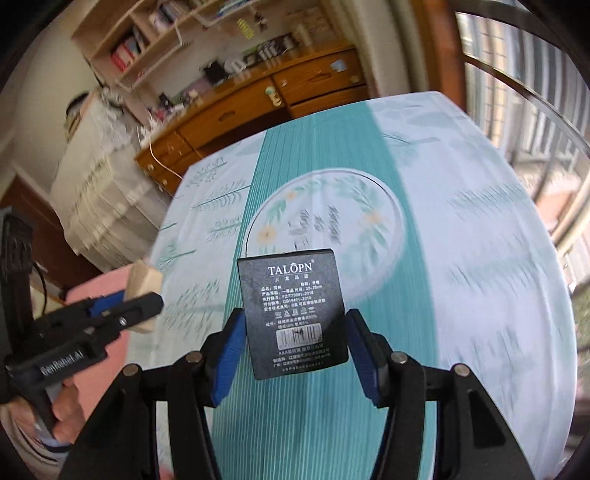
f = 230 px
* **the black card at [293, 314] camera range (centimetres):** 11
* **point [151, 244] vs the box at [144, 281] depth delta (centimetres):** 123
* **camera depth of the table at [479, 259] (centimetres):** 17
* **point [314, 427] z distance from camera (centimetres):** 16
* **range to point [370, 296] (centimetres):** 20
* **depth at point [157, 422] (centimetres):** 21
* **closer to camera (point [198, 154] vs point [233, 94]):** point [233, 94]
